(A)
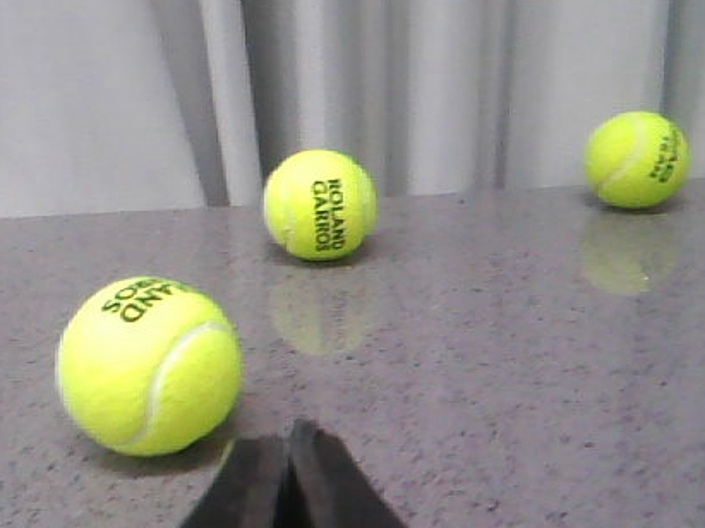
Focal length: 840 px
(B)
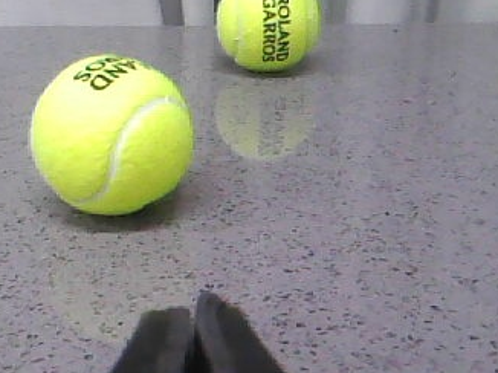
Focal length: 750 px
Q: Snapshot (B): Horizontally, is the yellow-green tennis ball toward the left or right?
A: left
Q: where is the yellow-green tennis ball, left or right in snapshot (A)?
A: left
